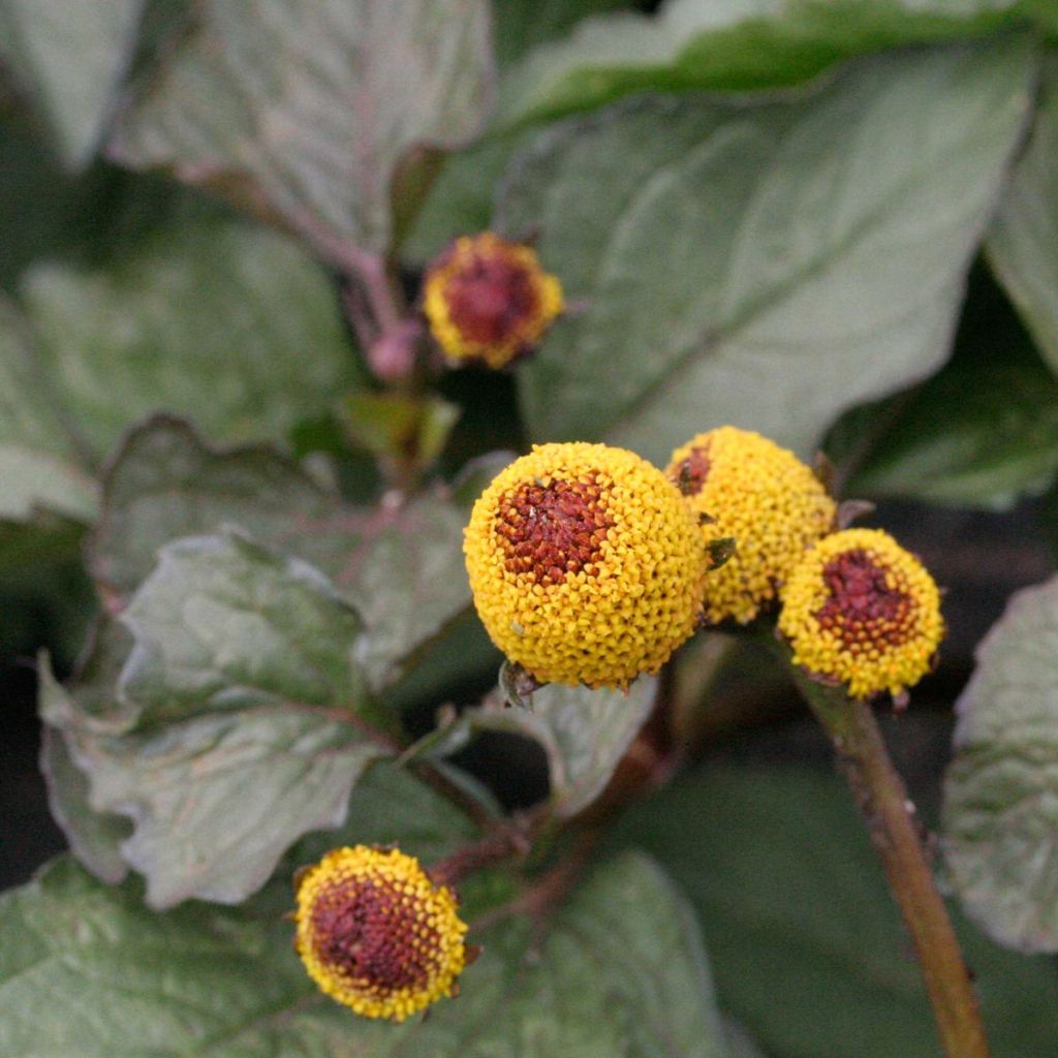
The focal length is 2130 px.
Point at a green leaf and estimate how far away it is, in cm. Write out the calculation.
Location: (763, 246)
Edge pixels: (522, 368), (1025, 115)
Size in pixels = √((1025 - 522)² + (368 - 115)²) = 563 px
Actual size ≈ 5.4 cm
Depth = focal length × actual size / size in pixels = 2130 × 5.4 / 563 = 20.4 cm
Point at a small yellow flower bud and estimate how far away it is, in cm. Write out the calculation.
Location: (378, 932)
Edge pixels: (312, 867), (443, 996)
Size in pixels = √((443 - 312)² + (996 - 867)²) = 184 px
Actual size ≈ 1.3 cm
Depth = focal length × actual size / size in pixels = 2130 × 1.3 / 184 = 15.0 cm
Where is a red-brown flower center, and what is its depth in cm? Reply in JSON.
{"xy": [373, 935], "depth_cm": 15.1}
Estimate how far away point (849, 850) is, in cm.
24.4
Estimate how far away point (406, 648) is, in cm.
18.4
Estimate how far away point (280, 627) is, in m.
0.174
